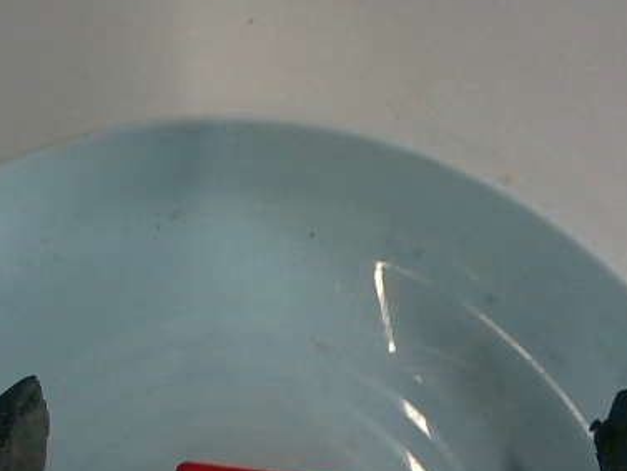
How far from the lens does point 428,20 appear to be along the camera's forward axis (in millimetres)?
184

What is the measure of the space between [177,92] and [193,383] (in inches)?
3.01

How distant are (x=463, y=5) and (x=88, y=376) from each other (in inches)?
5.48

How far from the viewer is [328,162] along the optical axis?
0.136 meters

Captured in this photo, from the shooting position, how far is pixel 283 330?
0.132m

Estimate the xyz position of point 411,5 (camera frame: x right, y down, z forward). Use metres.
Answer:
(0.027, -0.063, 0.187)

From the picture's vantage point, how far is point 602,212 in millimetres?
157

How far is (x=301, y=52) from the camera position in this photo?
0.175 meters

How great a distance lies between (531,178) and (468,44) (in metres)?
0.044

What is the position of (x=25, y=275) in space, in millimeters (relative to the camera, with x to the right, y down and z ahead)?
(-59, 8, 131)

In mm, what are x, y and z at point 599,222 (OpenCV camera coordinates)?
(64, -3, 155)

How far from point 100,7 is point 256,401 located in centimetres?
11.8

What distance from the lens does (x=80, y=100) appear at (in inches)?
6.40

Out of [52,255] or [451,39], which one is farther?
[451,39]

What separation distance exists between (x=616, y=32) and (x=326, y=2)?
79mm

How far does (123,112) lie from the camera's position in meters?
0.162

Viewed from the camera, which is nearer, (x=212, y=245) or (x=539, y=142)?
(x=212, y=245)

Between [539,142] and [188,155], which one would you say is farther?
[539,142]

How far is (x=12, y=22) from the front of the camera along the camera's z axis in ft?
0.572

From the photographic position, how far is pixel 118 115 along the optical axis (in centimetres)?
16.1

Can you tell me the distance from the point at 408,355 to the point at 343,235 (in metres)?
0.027
